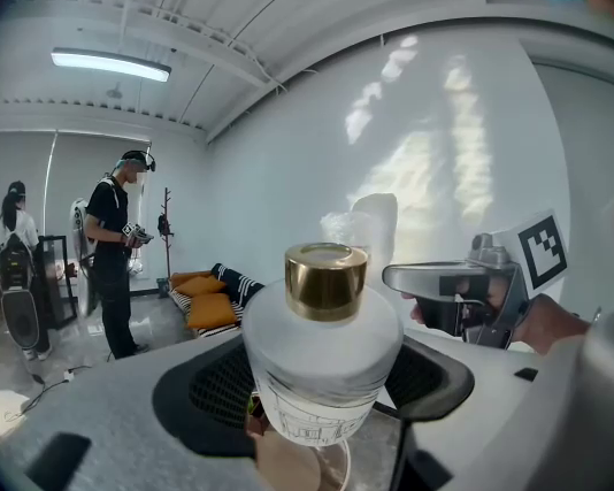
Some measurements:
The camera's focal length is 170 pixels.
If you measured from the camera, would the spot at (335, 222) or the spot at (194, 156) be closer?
the spot at (335, 222)
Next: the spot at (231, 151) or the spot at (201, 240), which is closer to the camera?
the spot at (231, 151)
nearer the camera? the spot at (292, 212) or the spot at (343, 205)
the spot at (343, 205)
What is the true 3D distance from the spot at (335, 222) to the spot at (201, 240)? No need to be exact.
290 centimeters
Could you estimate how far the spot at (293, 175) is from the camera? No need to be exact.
143 centimeters
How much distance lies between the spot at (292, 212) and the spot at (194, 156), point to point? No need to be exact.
258 centimeters
